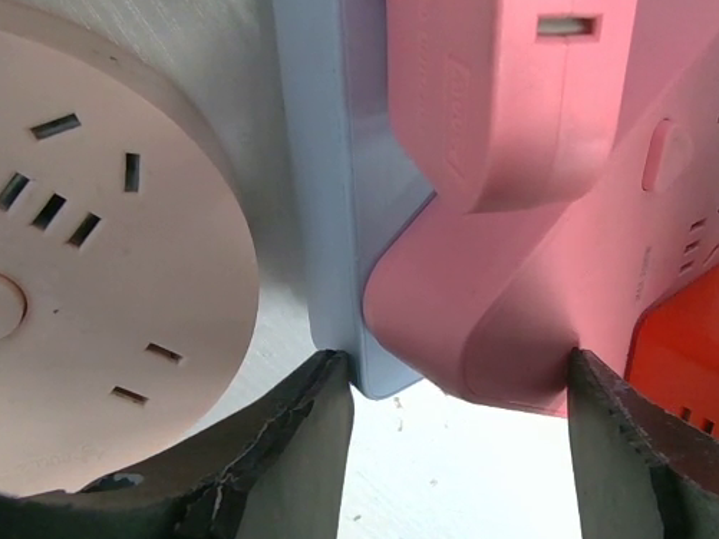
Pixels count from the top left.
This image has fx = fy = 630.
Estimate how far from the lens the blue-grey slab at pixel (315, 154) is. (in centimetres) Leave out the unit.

12.4

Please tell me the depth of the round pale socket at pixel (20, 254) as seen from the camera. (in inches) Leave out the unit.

5.0

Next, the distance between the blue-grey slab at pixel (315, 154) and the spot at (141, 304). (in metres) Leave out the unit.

0.048

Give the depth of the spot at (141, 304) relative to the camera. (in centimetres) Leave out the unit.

13.6

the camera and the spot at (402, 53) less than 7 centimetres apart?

No

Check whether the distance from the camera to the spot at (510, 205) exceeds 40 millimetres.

Yes

